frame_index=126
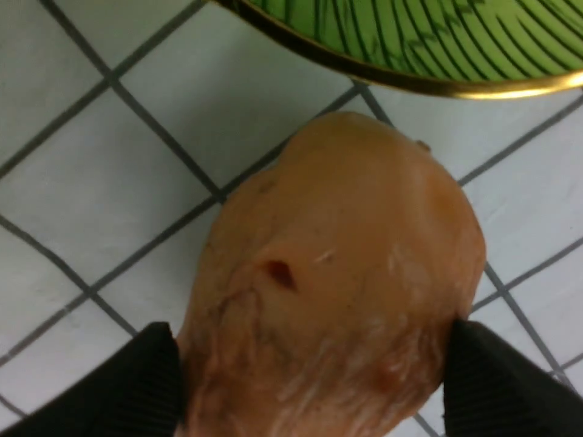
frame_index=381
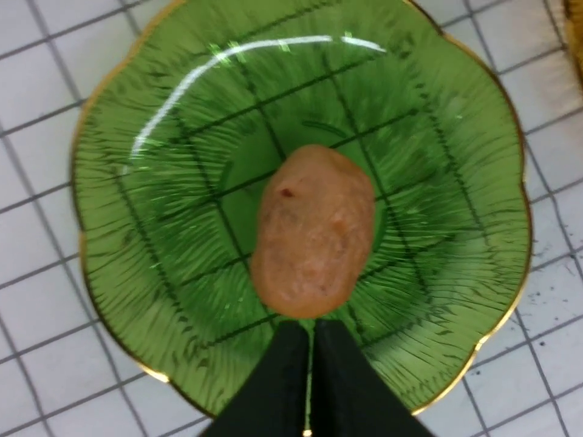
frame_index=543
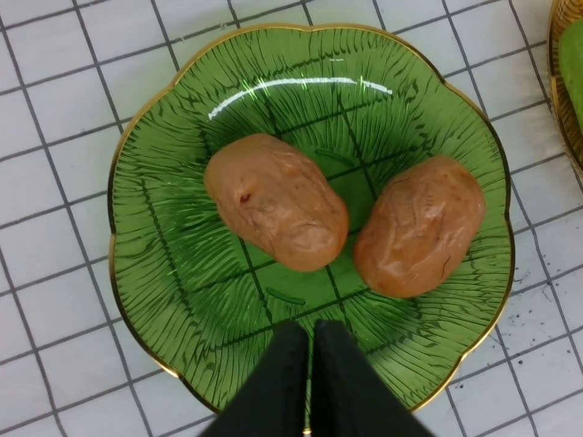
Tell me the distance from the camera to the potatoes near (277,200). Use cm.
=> about 30.2 cm
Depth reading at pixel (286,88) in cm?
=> about 36.0 cm
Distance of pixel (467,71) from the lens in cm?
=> about 38.7 cm
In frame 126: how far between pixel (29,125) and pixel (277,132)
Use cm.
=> about 6.1 cm
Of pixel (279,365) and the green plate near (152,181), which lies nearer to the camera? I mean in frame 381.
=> pixel (279,365)
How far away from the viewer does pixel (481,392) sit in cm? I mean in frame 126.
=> about 9.5 cm
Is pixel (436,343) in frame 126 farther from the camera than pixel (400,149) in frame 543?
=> no
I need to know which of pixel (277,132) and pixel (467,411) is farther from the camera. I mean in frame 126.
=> pixel (277,132)
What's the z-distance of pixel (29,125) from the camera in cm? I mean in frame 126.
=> about 13.7 cm
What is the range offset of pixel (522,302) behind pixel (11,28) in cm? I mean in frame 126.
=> about 4.0 cm
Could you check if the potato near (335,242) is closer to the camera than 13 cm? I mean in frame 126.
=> yes
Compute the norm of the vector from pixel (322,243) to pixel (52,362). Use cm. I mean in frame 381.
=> about 17.7 cm
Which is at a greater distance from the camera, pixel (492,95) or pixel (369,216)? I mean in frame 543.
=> pixel (492,95)
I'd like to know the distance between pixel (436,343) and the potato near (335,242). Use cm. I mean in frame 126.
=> about 3.0 cm
